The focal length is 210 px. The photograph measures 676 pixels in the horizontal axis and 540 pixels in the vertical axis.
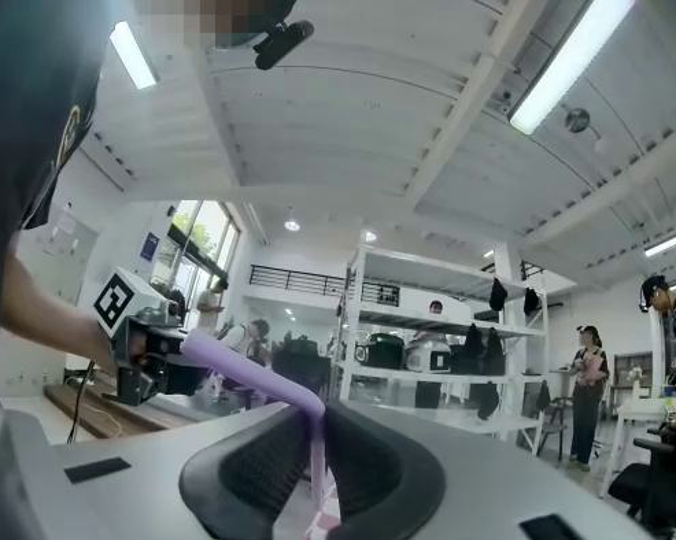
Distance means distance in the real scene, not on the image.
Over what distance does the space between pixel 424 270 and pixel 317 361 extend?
116.0 centimetres

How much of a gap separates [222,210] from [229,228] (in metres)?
0.715

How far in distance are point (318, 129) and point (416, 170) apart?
3.293 feet

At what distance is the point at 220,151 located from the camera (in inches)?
66.10

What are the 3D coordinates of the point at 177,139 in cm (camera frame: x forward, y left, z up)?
(170.5, 166.0, 145.2)

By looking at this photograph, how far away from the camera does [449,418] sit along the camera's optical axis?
1.340 meters

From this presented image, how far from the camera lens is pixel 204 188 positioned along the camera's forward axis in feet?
7.151

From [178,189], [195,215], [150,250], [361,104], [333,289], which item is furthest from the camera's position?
[333,289]

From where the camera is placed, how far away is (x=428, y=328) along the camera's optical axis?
1.888 metres

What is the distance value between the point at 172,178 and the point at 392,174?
2.749 metres

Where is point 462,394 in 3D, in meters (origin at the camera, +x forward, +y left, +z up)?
(3.174, -2.391, -2.256)

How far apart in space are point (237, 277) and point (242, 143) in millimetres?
5143

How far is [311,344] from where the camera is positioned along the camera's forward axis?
5.512 ft

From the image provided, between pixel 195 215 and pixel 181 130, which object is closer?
pixel 181 130

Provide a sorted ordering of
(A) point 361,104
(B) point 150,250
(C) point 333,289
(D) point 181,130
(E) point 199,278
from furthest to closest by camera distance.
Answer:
1. (C) point 333,289
2. (E) point 199,278
3. (B) point 150,250
4. (D) point 181,130
5. (A) point 361,104

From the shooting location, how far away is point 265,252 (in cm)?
691.6

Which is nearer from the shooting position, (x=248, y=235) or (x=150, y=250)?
(x=150, y=250)

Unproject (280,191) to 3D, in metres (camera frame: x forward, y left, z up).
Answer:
(2.211, 0.625, 0.882)

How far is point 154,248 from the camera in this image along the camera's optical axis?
109.81 inches

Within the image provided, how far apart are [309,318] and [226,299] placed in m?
2.609

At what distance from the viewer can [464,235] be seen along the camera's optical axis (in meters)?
2.354

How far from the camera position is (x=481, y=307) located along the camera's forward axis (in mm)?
4531

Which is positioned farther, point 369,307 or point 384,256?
point 384,256
